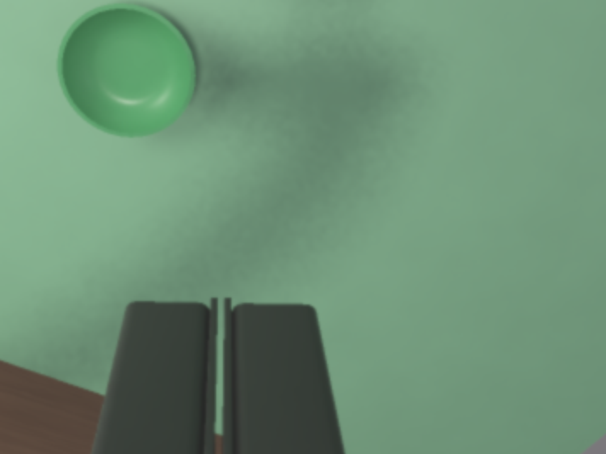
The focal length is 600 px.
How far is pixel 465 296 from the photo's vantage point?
51.5cm

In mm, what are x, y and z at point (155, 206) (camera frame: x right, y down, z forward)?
(-110, -15, 439)

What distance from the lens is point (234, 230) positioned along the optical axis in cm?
45.8

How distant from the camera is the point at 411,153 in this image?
1.437 ft

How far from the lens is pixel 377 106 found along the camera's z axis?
1.362 ft

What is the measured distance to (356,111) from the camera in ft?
1.363

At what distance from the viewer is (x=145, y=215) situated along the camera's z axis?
1.450 feet

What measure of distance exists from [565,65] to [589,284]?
193 millimetres

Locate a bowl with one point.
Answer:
(126, 70)

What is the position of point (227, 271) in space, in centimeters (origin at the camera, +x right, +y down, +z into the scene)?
(-6.1, 3.5, 47.8)

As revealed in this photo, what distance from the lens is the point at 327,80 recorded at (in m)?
0.401

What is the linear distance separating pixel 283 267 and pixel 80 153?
180 mm

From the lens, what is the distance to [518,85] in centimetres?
41.9
